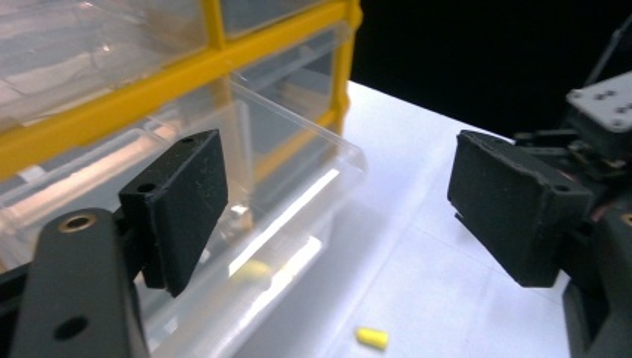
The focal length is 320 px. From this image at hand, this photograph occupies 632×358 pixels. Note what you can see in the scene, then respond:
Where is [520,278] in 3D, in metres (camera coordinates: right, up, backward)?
(0.052, -0.025, -0.082)

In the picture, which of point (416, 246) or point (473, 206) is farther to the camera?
point (416, 246)

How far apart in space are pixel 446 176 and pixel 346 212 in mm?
155

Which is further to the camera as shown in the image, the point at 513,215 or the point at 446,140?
the point at 446,140

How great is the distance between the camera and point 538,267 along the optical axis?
8.0 cm

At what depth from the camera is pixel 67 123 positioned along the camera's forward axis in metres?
0.128

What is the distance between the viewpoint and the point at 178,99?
179 mm

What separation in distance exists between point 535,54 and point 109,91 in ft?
3.601

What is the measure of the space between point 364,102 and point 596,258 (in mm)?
512

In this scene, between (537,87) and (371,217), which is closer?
(371,217)

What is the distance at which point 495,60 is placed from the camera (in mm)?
974

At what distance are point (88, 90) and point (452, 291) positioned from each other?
323 millimetres

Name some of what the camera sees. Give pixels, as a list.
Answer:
- pulled-out clear drawer [283, 194]

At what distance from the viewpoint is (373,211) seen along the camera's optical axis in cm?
38.0

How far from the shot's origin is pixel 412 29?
3.464 ft

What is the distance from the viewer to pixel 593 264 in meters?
0.069

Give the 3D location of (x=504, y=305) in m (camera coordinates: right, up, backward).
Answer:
(0.178, -0.119, -0.304)

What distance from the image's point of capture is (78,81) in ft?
0.449
